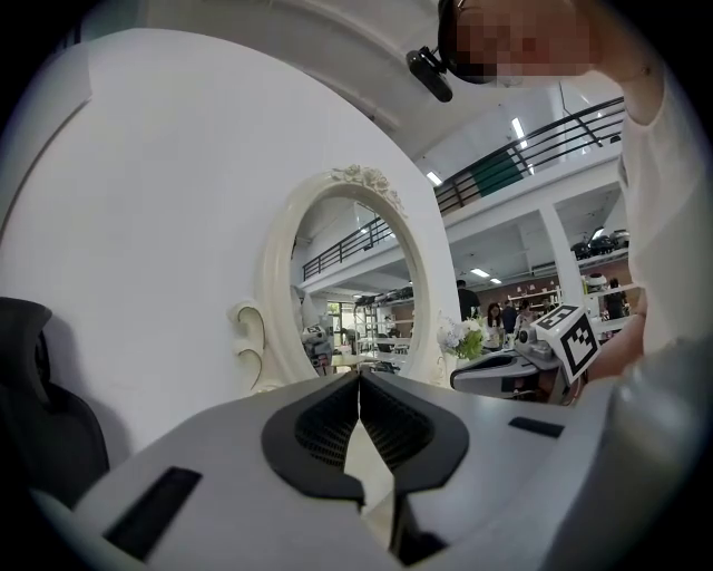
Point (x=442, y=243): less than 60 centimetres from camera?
nope
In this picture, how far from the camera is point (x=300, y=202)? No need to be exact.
roughly 31 centimetres
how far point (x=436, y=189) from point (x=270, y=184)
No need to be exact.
roughly 382 centimetres
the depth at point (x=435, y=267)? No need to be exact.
roughly 68 centimetres
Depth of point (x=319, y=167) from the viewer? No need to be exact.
roughly 38 centimetres
